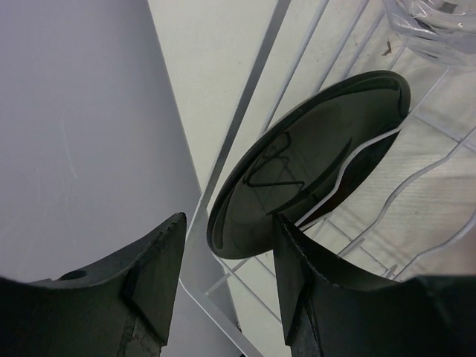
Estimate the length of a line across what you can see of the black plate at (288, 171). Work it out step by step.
True size ≈ 13.1 cm
Edge pixels: (210, 246), (391, 72)
Size in pixels = √((391 - 210)² + (246 - 72)²) = 251 px
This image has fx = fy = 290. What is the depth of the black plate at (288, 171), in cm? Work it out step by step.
Distance = focal length × true size / size in pixels = 290 × 13.1 / 251 = 15.1 cm
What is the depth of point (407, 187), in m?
0.22
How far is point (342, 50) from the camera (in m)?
0.22
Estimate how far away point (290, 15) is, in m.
0.23
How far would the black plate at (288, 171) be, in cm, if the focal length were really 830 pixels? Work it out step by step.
Distance = focal length × true size / size in pixels = 830 × 13.1 / 251 = 43.3 cm
